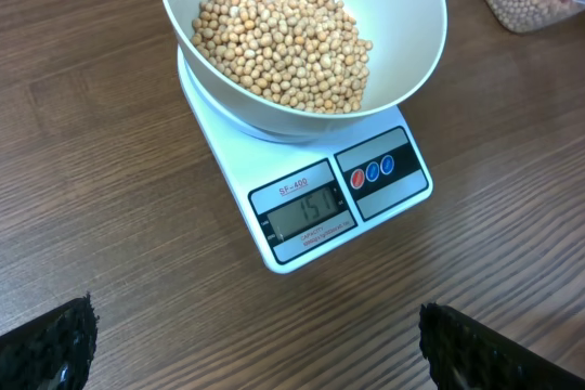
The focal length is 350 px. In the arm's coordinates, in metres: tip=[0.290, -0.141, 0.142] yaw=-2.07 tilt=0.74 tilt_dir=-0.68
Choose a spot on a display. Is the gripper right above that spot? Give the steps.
Display: at (311, 209)
Where the gripper would land: (227, 302)
Error right in the image ≈ 0.056 m
Error up in the image ≈ 0.065 m
Image right, in the arm's axes = (cos(yaw), sin(yaw)) = (cos(-2.07), sin(-2.07)) = (-0.479, -0.878)
Image up, in the arm's axes = (-sin(yaw), cos(yaw)) = (0.878, -0.479)
Move = error right * image right + error up * image up = 0.056 * (-0.479, -0.878) + 0.065 * (0.878, -0.479) = (0.030, -0.080) m
Goal = tip + move = (0.290, -0.141) + (0.030, -0.080) = (0.320, -0.221) m
Length of the move = sqrt(0.030^2 + (-0.080)^2) = 0.085 m
Lined up (within 0.02 m)? 0.085 >= 0.02, so no
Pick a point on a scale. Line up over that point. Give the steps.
Scale: at (317, 189)
Where the gripper would land: (227, 302)
Error right in the image ≈ 0.060 m
Error up in the image ≈ 0.080 m
Image right, in the arm's axes = (cos(yaw), sin(yaw)) = (cos(-2.07), sin(-2.07)) = (-0.479, -0.878)
Image up, in the arm's axes = (-sin(yaw), cos(yaw)) = (0.878, -0.479)
Move = error right * image right + error up * image up = 0.060 * (-0.479, -0.878) + 0.080 * (0.878, -0.479) = (0.041, -0.091) m
Goal = tip + move = (0.290, -0.141) + (0.041, -0.091) = (0.331, -0.232) m
Length of the move = sqrt(0.041^2 + (-0.091)^2) = 0.100 m
Lined up already (within 0.02 m)? 0.100 >= 0.02, so no
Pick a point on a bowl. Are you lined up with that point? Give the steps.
Bowl: at (402, 25)
Where the gripper would land: (227, 302)
Error right in the image ≈ 0.105 m
Error up in the image ≈ 0.183 m
Image right, in the arm's axes = (cos(yaw), sin(yaw)) = (cos(-2.07), sin(-2.07)) = (-0.479, -0.878)
Image up, in the arm's axes = (-sin(yaw), cos(yaw)) = (0.878, -0.479)
Move = error right * image right + error up * image up = 0.105 * (-0.479, -0.878) + 0.183 * (0.878, -0.479) = (0.110, -0.180) m
Goal = tip + move = (0.290, -0.141) + (0.110, -0.180) = (0.400, -0.321) m
Length of the move = sqrt(0.110^2 + (-0.180)^2) = 0.211 m
Lined up (within 0.02 m)? 0.211 >= 0.02, so no
